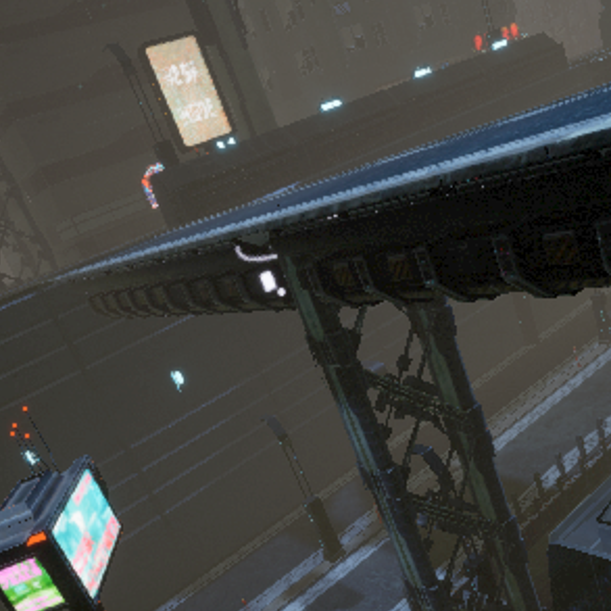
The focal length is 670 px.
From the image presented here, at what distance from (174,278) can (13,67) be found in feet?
66.4

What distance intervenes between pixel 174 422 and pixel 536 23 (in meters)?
75.8

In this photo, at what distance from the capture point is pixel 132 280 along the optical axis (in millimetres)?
17780

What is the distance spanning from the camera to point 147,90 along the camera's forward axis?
35838 millimetres

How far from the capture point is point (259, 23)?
4373 centimetres

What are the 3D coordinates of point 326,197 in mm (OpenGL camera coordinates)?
(331, 1482, -10060)

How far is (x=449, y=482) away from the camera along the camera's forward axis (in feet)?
49.9

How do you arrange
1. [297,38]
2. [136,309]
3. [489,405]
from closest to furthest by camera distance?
[136,309] → [489,405] → [297,38]

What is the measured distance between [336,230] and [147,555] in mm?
18342

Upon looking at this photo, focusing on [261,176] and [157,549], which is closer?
[157,549]

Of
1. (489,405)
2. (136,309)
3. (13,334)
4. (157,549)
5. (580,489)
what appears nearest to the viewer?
(136,309)

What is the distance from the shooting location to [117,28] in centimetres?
3526

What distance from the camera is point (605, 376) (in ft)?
91.8

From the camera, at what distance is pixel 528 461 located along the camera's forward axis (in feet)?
77.8

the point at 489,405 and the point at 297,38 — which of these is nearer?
the point at 489,405

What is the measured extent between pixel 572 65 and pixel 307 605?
3178 cm

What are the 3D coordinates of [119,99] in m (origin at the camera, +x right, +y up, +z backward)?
(-8.92, 9.65, -35.06)

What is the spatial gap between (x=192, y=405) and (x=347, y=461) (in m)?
7.65

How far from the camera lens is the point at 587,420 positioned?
985 inches

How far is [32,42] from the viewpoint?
109 ft

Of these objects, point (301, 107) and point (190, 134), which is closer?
point (190, 134)

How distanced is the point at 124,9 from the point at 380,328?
21.2 metres

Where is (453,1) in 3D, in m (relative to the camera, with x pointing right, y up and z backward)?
(10.00, 19.64, -47.68)
